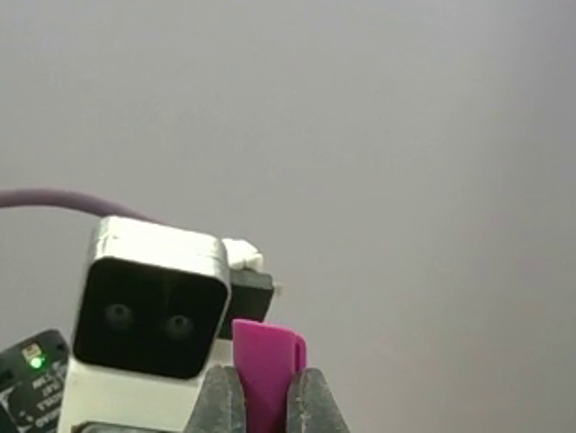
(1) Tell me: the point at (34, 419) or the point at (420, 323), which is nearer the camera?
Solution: Of the point at (34, 419) and the point at (420, 323), the camera is closer to the point at (34, 419).
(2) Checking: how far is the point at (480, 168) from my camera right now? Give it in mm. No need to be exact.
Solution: From where the picture was taken, the point at (480, 168) is about 718 mm away.
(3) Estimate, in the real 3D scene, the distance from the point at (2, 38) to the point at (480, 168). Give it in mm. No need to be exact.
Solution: As the crow flies, the point at (2, 38) to the point at (480, 168) is 417 mm.
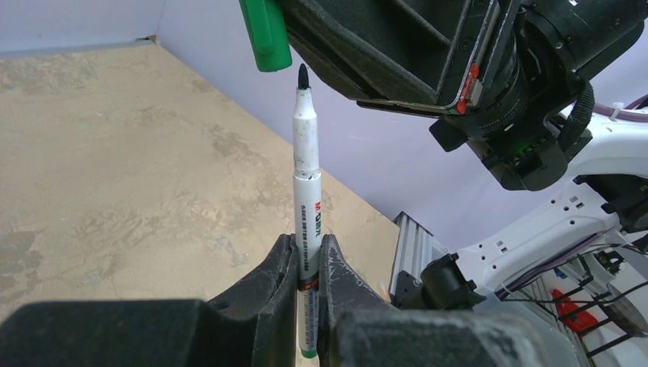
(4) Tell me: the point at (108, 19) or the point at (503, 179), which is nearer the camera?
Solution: Of the point at (108, 19) and the point at (503, 179), the camera is closer to the point at (503, 179).
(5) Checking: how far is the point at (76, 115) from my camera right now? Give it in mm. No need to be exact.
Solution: From where the picture was taken, the point at (76, 115) is about 482 mm away.
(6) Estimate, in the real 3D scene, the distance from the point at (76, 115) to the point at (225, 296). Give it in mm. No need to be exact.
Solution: As the crow flies, the point at (76, 115) to the point at (225, 296) is 550 mm.
